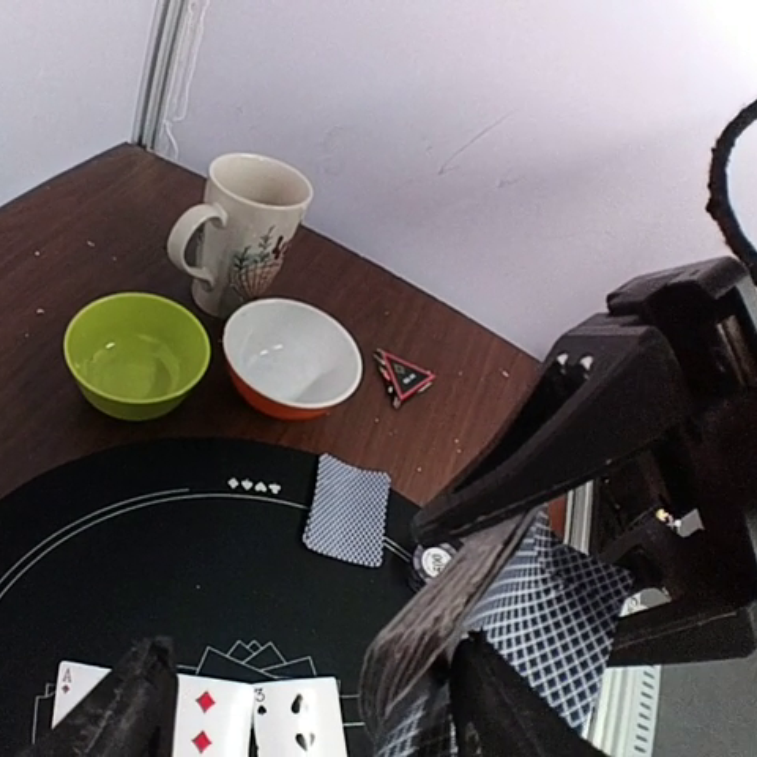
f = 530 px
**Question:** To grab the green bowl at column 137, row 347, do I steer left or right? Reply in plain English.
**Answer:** With the gripper as reference, the green bowl at column 137, row 347 sits to the left.

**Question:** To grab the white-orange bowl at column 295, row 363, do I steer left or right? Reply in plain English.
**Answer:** With the gripper as reference, the white-orange bowl at column 295, row 363 sits to the left.

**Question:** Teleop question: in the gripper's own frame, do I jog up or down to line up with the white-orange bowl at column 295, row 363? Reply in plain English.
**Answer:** To aim directly at the white-orange bowl at column 295, row 363, the end effector must shift, in its own frame, down.

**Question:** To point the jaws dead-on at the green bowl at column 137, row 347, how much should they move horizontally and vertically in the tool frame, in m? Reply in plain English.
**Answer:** The sideways and vertical offset from the gripper's axis to the green bowl at column 137, row 347 is 0.150 meters to the left and 0.058 meters down.

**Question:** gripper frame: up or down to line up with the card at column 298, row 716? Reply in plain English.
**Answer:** In the tool frame, the vertical direction toward the card at column 298, row 716 is down.

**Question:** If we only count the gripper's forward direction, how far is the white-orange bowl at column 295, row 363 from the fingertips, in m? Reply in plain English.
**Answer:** Counting only the direction the gripper points, the white-orange bowl at column 295, row 363 is ahead of the jaw tips by 0.373 meters.

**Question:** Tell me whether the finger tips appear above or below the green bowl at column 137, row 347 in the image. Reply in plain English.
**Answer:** In the image, the finger tips are below the green bowl at column 137, row 347.

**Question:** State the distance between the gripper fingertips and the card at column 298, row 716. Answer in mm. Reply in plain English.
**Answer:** The card at column 298, row 716 sits 253 millimeters from the gripper's fingertips.

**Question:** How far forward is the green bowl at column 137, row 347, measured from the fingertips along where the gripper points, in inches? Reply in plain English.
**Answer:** The remaining forward travel before the fingers are even with the green bowl at column 137, row 347 is 13.4 inches.

